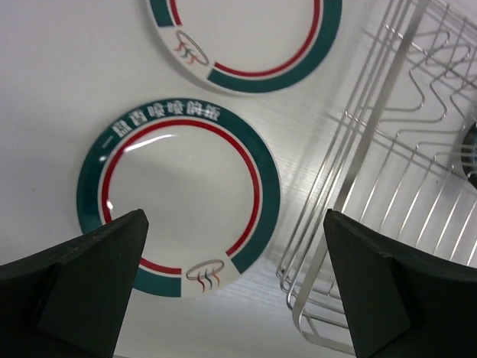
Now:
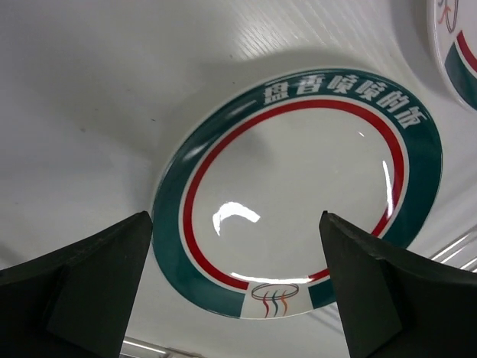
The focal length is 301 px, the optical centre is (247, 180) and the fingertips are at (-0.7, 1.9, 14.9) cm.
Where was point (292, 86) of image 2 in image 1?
[127, 121]
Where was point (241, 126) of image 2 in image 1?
[116, 155]
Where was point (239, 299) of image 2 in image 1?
[177, 282]
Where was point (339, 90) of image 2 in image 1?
[159, 115]
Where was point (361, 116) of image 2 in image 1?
[188, 124]
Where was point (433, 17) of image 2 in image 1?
[182, 62]
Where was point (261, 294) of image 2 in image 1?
[195, 275]
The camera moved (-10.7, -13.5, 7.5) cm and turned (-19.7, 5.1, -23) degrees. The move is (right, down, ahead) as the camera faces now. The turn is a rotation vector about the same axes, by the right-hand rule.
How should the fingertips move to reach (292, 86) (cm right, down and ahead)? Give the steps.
In image 1: (127, 121)
Lens distortion: small
Corrected for the turn = (127, 121) rotated by (19.7, -5.1, 23) degrees = (135, -63)
Parallax in x = 135 - 292 = -157 px
Pixels from centre = 135 - 247 = -112 px
Depth = (focal length * move right - pixels from centre * move ahead) / parallax = (301 * (-10.7) - (-112) * 7.5) / (-157) = (-3220.7 - (-840)) / (-157) = -2380.7 / (-157) = 15.2 cm
Right of the camera = (x - centre x) * depth / focal length = (292 - 247) * 15.2 / 301 = 2.3 cm
Down from the camera = (y - centre y) * depth / focal length = (86 - 180) * 15.2 / 301 = -4.7 cm
Offset = (right, down, depth) - fingertips = (2.3, -4.7, 15.2) - (-0.7, 1.9, 14.9) = (3.0, -6.6, 0.3) cm
Would closing now pinch that exact spot? no
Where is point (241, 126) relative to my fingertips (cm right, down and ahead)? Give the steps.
In image 1: (116, 155)
Lens distortion: small
Corrected for the turn = (116, 155) rotated by (19.7, -5.1, 23) degrees = (111, -25)
Parallax in y = -25 - 126 = -151 px
Pixels from centre = -25 - 180 = -205 px
Depth = (focal length * move down - pixels from centre * move ahead) / parallax = (301 * (-13.5) - (-205) * 7.5) / (-151) = (-4063.5 - (-1537.5)) / (-151) = -2526 / (-151) = 16.7 cm
Right of the camera = (x - centre x) * depth / focal length = (241 - 247) * 16.7 / 301 = -0.3 cm
Down from the camera = (y - centre y) * depth / focal length = (126 - 180) * 16.7 / 301 = -3.0 cm
Offset = (right, down, depth) - fingertips = (-0.3, -3.0, 16.7) - (-0.7, 1.9, 14.9) = (0.4, -4.9, 1.8) cm
Would closing now pinch that exact spot? no
